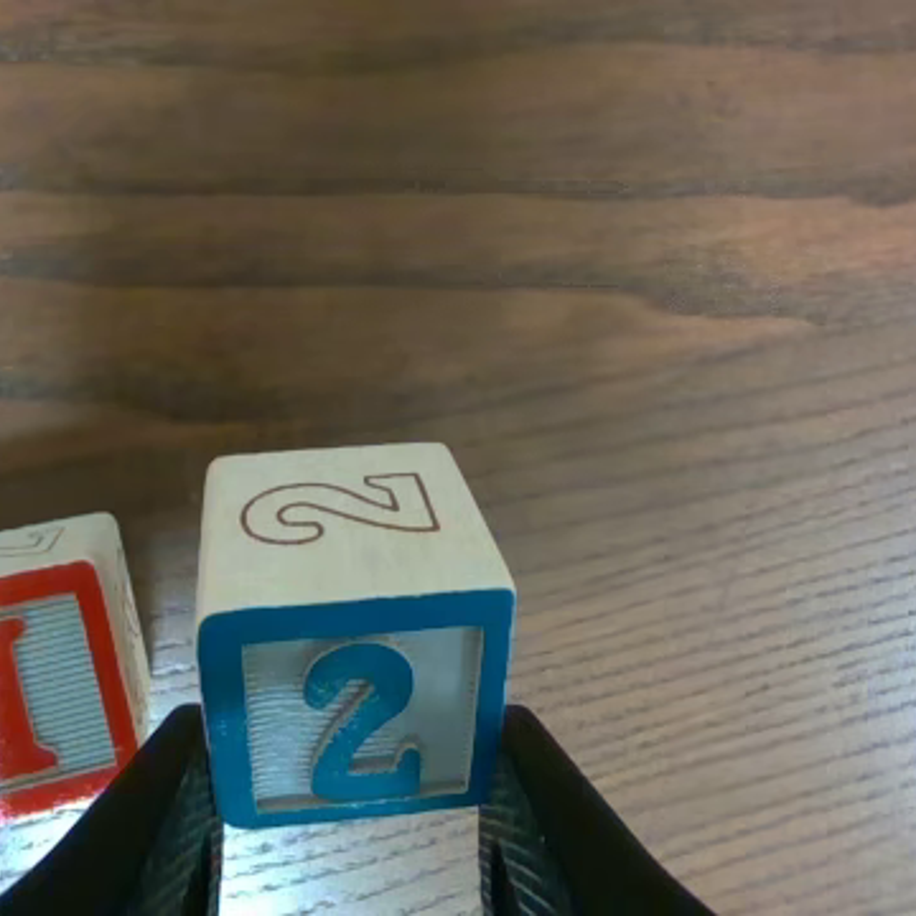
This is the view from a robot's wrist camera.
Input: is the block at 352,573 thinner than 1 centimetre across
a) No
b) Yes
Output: a
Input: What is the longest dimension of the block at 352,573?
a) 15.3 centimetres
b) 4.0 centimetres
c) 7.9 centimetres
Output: b
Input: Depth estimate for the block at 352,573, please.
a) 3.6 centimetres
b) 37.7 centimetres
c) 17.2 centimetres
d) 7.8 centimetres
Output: d
